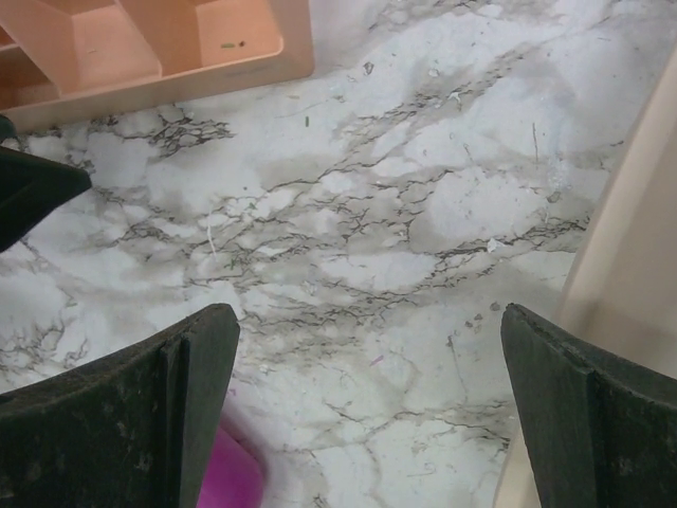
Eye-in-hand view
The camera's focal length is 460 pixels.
<question>Of the point at [499, 399] and the point at [528, 472], which has the smaller depth?</question>
<answer>the point at [528, 472]</answer>
<question>Which is nearer to us in this shot, the point at [317, 466] or the point at [585, 57]?</question>
<answer>the point at [585, 57]</answer>
<question>depth from camera for the point at [347, 123]
Answer in cm.</question>
<answer>29.4 centimeters</answer>
<question>Estimate the distance between the camera and the point at [244, 185]. Answer in cm.</question>
<answer>32.3 centimeters</answer>
<question>Guess how far the point at [299, 184] is from the lens. Answer in cm.</question>
<answer>30.9 centimeters</answer>
<question>What is the Euclidean distance between the point at [585, 57] and the point at [347, 123]? Answer in cm.</question>
<answer>14.3 centimeters</answer>
